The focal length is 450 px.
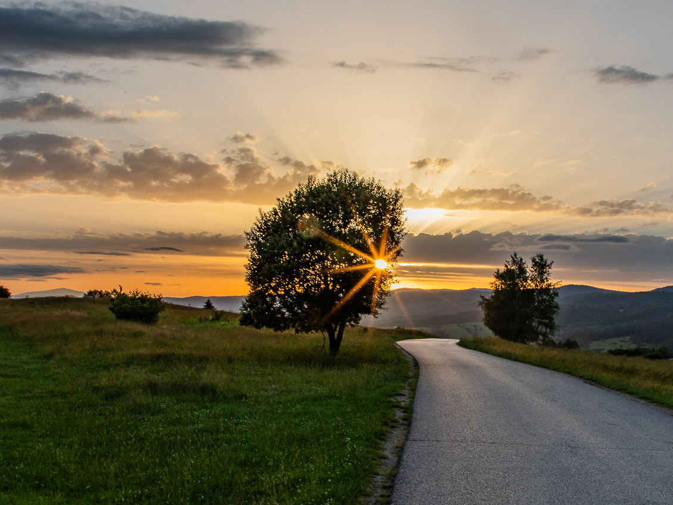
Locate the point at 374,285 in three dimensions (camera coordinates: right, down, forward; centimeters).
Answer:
(195, 169, 2269)

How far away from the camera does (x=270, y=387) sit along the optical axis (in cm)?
1450

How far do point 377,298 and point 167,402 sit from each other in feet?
41.4

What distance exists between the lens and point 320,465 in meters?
7.30

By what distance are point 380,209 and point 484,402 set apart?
12853mm

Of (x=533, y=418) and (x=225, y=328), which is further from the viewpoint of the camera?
(x=225, y=328)

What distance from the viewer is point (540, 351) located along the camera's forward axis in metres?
28.0

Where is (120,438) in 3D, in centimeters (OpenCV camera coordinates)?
(-462, 399, 950)

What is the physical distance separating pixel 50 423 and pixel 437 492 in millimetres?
9520

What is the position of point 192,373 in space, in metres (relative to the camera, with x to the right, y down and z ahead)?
(-5.35, 4.47, 16.48)

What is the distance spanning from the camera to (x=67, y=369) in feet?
61.0

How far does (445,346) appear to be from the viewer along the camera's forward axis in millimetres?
38162

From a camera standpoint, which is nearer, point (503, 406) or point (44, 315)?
point (503, 406)

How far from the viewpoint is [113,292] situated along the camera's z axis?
43.7 m

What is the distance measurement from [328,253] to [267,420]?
11600 mm

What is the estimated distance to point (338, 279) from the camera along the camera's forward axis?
21782 mm

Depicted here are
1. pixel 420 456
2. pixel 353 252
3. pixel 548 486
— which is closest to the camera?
pixel 548 486

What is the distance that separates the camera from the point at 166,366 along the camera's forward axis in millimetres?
19398

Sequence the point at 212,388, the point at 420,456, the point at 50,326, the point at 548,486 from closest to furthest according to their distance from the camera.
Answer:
the point at 548,486 < the point at 420,456 < the point at 212,388 < the point at 50,326

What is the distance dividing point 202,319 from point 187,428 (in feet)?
139

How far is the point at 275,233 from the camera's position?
23.2 metres

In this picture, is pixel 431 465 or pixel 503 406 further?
pixel 503 406

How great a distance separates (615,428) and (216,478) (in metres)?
8.62
